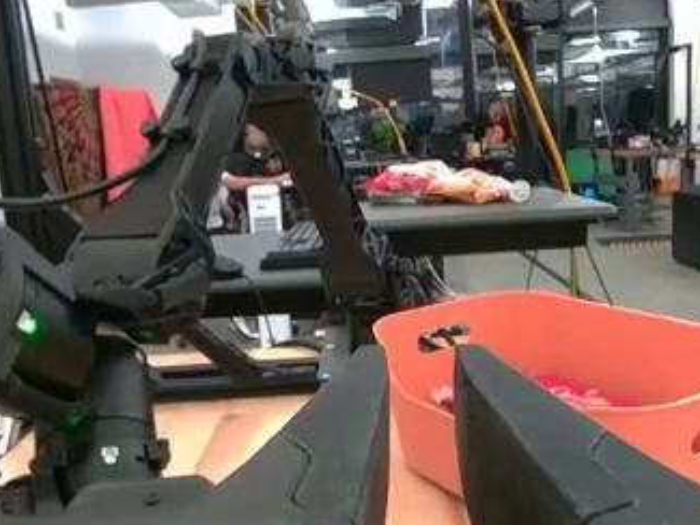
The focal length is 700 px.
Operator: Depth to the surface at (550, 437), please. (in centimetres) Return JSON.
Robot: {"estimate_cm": 7.4}
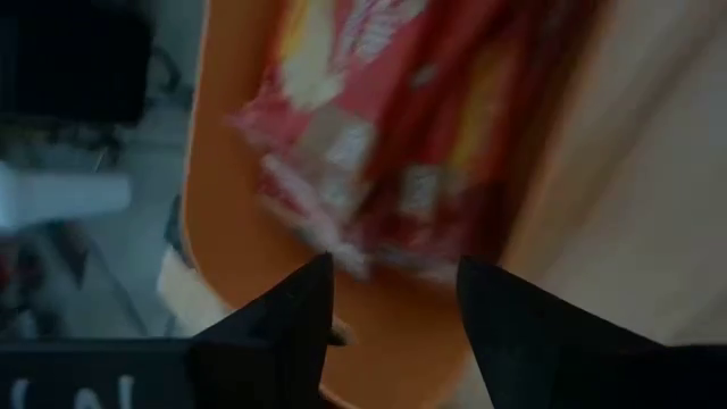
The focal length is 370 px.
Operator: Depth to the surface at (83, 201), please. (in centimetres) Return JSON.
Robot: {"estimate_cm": 209.4}
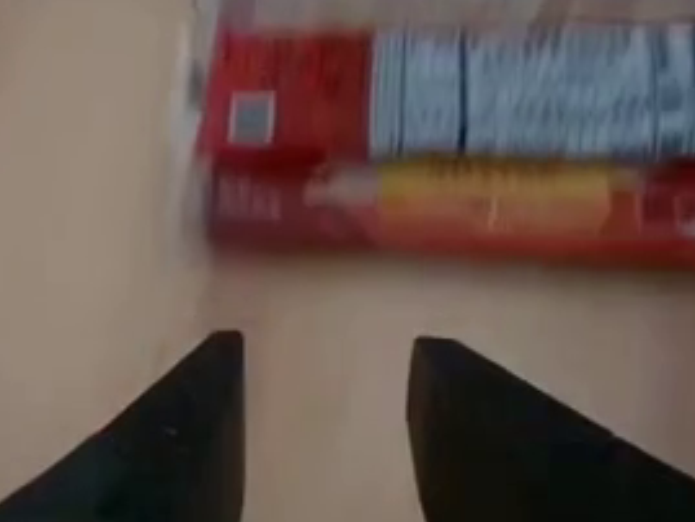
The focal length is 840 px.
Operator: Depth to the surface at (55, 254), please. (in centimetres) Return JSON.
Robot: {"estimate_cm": 25.5}
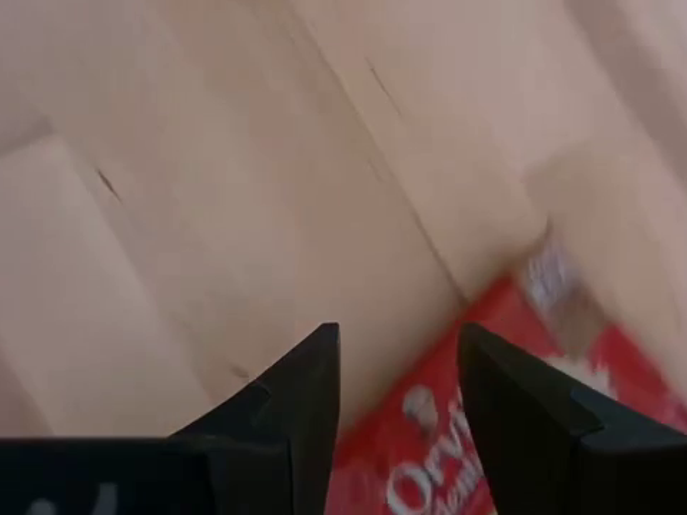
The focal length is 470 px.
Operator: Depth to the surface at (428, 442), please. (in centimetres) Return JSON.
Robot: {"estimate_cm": 14.6}
